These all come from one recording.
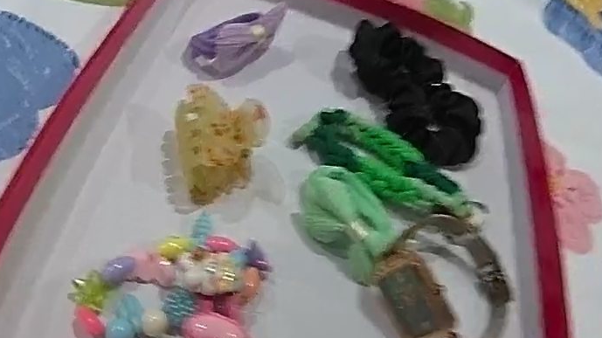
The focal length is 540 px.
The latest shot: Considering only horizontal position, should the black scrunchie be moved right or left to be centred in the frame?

Left.

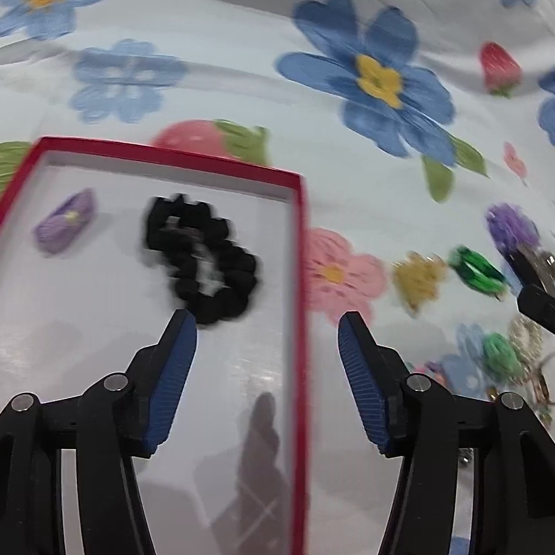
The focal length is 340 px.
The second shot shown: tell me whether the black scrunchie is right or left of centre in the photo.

Left.

